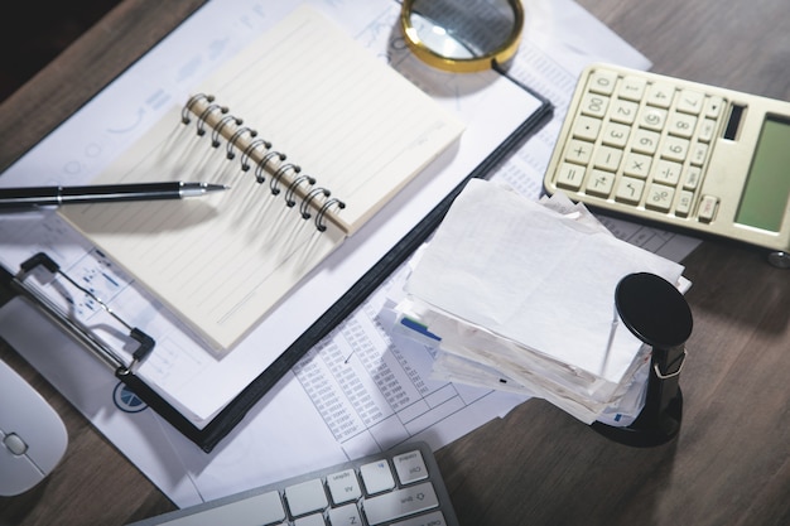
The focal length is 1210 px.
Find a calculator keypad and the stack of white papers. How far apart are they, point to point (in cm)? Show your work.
Calculator keypad: at (642, 144), depth ≈ 77.9 cm
Stack of white papers: at (533, 303), depth ≈ 70.5 cm
Gap across the image ≈ 12.7 cm
Depth gap = 77.9 − 70.5 = 7.4 cm
Straight-line distance = √(gap across the image² + depth gap²) = √(12.7² + 7.4²) = 14.7 cm
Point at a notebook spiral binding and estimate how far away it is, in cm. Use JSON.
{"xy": [263, 160], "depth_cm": 78.7}
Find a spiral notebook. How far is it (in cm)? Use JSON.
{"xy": [274, 169], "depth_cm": 78.8}
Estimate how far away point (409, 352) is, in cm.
77.4
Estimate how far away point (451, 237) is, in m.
0.721
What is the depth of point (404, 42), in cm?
84.1
